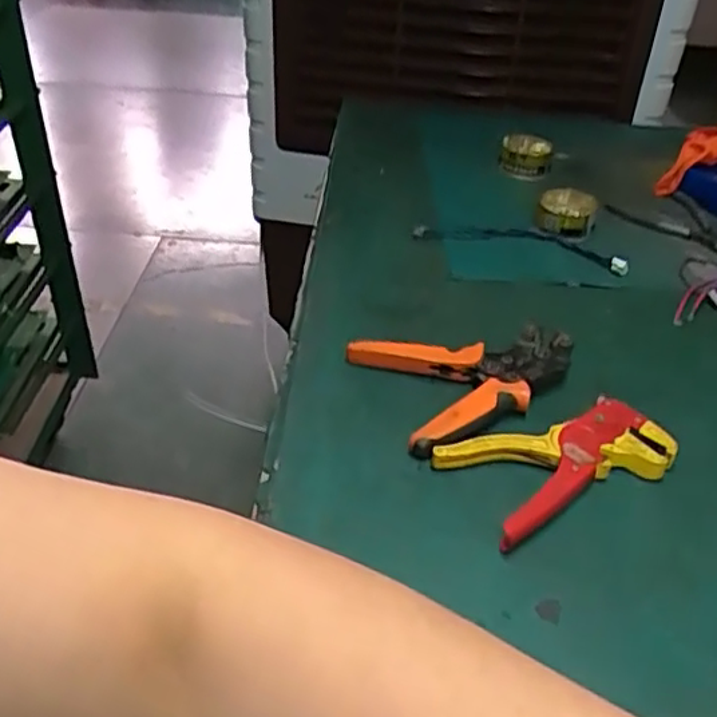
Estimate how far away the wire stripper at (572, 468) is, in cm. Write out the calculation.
Opposite edges: (431, 462), (677, 444)
Real size parallel to the image plane: about 17.5 cm
Apparent size = sqrt((677 - 431)^2 + (462 - 444)^2) = 247 px
Focal length: about 770 px
Depth = focal length * real size / apparent size = 770 * 17.5 / 247 = 54.6 cm
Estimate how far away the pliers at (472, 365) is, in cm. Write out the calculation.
Opposite edges: (345, 359), (572, 340)
Real size parallel to the image plane: about 18.3 cm
Apparent size = sqrt((572 - 345)^2 + (359 - 340)^2) = 228 px
Depth = focal length * real size / apparent size = 770 * 18.3 / 228 = 61.8 cm
